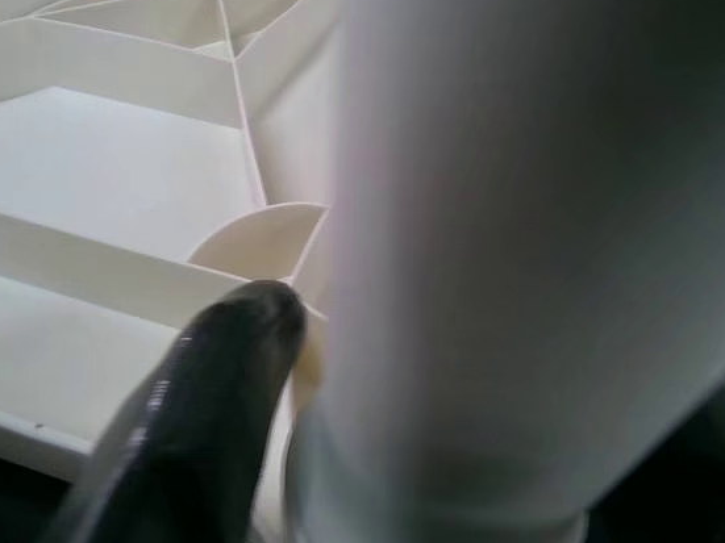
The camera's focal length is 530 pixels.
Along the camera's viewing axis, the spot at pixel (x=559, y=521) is 6 cm out.
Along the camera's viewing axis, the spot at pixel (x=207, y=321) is 7 cm out.
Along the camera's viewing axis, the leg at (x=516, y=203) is 4 cm out.
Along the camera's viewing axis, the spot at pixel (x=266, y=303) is 8 cm out.
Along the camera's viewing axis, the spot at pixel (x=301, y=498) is 7 cm out.
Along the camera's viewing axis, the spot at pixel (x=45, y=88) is 23 cm out.
